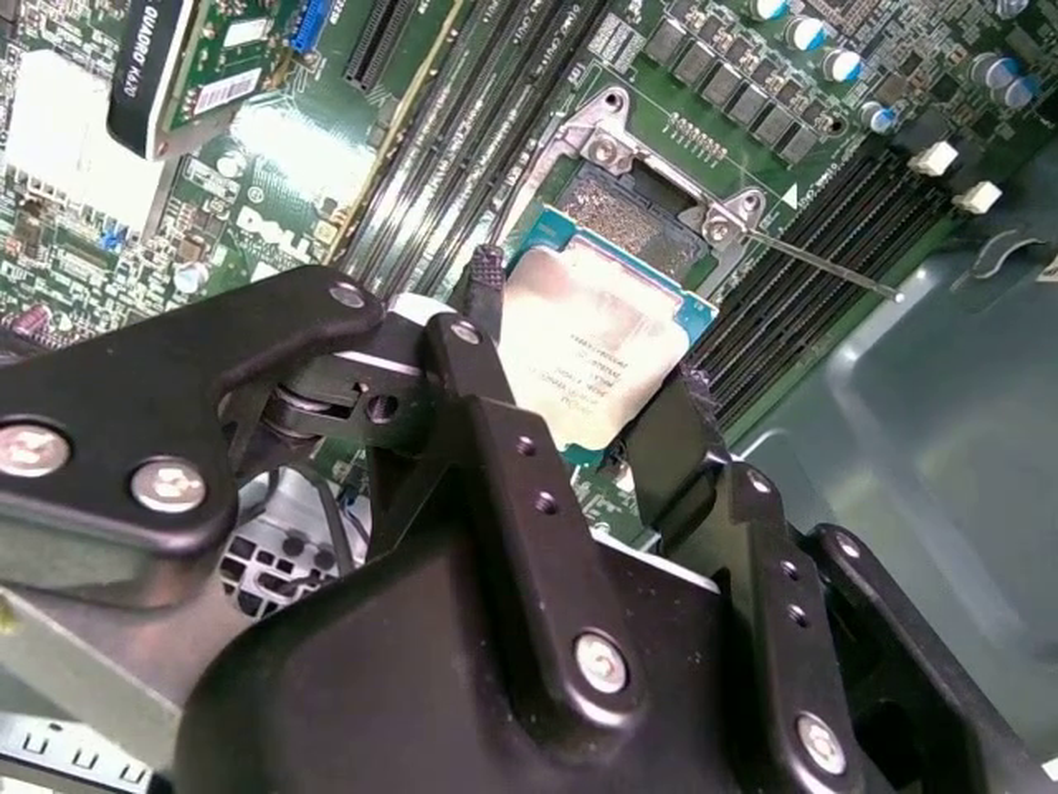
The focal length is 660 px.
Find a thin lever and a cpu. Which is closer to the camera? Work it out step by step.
Thin lever: at (845, 273), depth ~ 22.4 cm
Cpu: at (605, 341), depth ~ 14.4 cm
Compare the depths: 14.4 < 22.4
Closer to the camera: cpu
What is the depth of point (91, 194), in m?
0.211
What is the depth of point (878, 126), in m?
0.191
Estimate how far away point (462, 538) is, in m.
0.076
